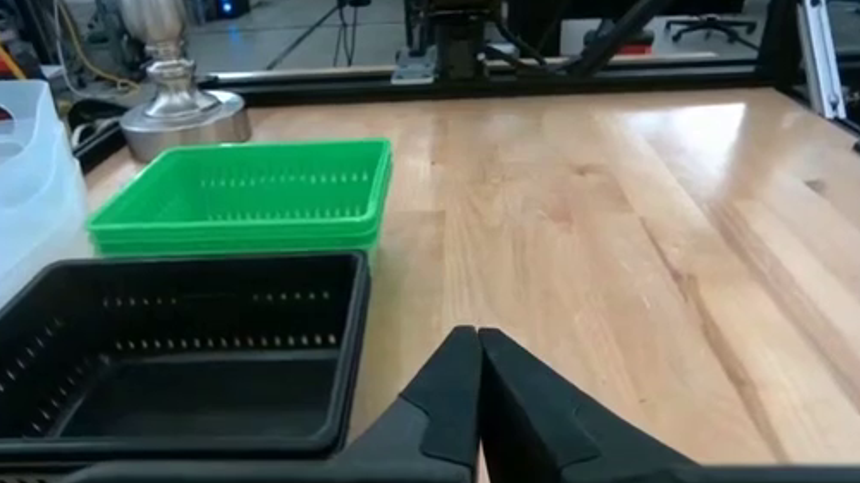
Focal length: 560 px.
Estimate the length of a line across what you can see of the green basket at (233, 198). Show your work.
Actual span: about 15.3 cm
Edges: (114, 198), (385, 196)
Span in the image = sqrt((385 - 114)^2 + (198 - 196)^2) = 271 px
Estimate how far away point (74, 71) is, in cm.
349.4
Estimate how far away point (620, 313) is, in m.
0.31
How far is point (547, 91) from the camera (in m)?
0.65
